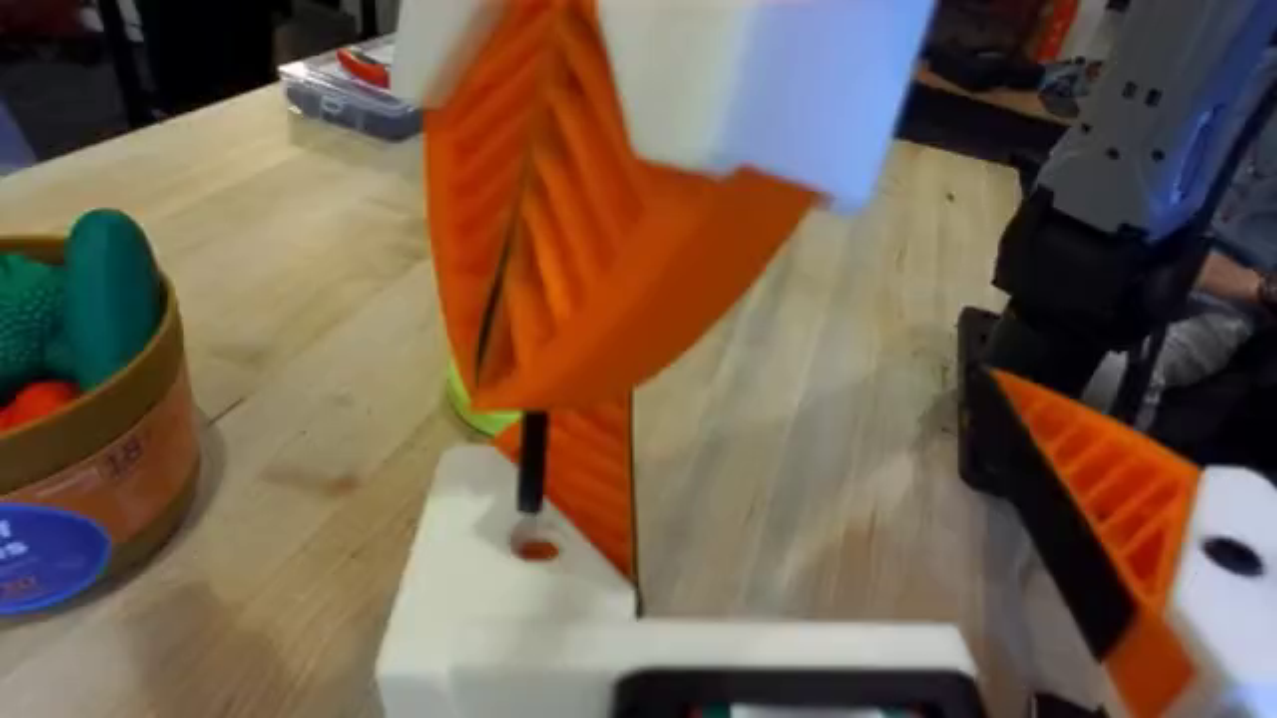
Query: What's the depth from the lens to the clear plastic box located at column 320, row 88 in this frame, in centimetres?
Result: That's 67.3 cm.
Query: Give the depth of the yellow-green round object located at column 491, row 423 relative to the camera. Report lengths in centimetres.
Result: I'd estimate 38.6 cm.
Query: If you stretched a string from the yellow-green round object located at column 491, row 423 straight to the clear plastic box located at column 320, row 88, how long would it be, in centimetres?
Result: Roughly 46.0 cm.
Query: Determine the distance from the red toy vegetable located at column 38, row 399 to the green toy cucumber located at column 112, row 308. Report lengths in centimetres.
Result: approx 4.9 cm
